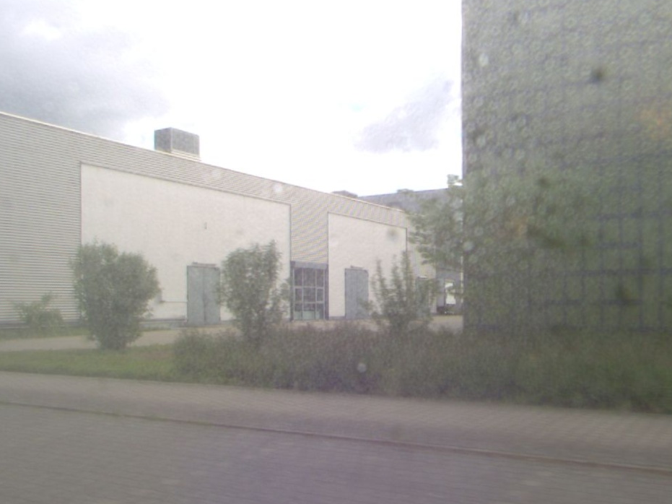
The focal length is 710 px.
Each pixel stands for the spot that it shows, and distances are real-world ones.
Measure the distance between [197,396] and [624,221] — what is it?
10089mm

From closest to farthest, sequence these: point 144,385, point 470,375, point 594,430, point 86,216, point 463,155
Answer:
1. point 594,430
2. point 470,375
3. point 144,385
4. point 463,155
5. point 86,216

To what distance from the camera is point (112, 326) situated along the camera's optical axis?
18.3 meters

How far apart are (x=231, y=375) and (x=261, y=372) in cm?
83

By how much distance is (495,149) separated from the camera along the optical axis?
55.6 ft

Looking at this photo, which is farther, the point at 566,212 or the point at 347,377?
the point at 566,212

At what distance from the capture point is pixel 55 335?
88.7 feet

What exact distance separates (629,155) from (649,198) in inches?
40.2

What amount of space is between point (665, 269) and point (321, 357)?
26.8 feet

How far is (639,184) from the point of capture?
50.1 feet

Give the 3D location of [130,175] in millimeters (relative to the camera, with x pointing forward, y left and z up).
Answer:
(34348, 9892, 3485)

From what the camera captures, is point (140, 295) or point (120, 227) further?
point (120, 227)

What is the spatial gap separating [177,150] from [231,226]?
4.97 meters

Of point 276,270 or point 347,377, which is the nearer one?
point 347,377

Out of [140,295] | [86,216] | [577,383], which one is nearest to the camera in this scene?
[577,383]

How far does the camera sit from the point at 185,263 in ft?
122

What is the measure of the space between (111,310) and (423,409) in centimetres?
1176

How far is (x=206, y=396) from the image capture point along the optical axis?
10.3 m

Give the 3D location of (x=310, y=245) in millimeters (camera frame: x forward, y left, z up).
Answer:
(47356, 1689, 390)

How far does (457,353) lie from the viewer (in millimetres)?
10613

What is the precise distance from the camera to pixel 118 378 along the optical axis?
12.6 m

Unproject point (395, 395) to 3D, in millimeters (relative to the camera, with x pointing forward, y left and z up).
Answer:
(9970, -836, -1957)

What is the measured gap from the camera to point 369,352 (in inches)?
436
